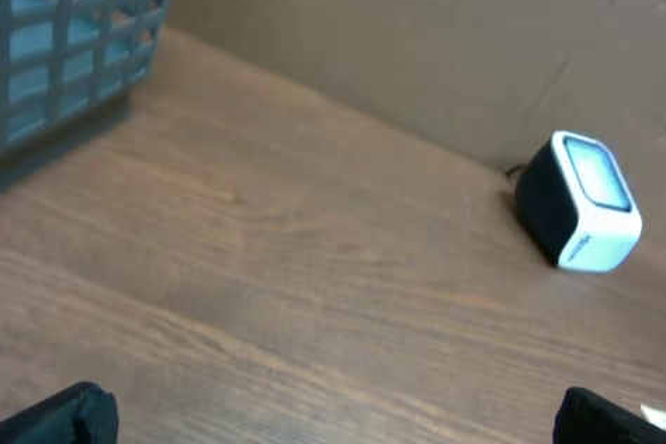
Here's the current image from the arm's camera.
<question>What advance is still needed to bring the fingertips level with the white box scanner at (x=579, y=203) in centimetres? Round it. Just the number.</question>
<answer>32</answer>
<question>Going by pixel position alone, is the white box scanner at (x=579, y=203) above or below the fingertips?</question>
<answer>above</answer>
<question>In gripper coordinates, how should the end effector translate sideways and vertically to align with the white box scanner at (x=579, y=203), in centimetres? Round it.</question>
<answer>23 right, 7 down</answer>
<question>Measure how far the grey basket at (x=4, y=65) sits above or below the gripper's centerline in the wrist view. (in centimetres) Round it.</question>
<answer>6 up</answer>
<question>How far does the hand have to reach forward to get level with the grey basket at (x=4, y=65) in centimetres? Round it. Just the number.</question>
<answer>15</answer>
